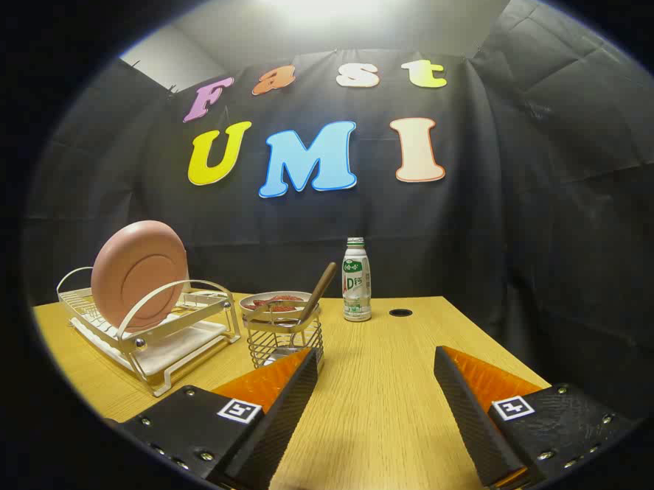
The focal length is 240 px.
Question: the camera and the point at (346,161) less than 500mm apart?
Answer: No

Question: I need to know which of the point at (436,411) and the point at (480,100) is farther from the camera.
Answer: The point at (480,100)

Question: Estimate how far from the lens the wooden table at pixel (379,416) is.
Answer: 179mm

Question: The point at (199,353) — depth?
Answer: 294mm

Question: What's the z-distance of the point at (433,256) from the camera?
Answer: 689mm

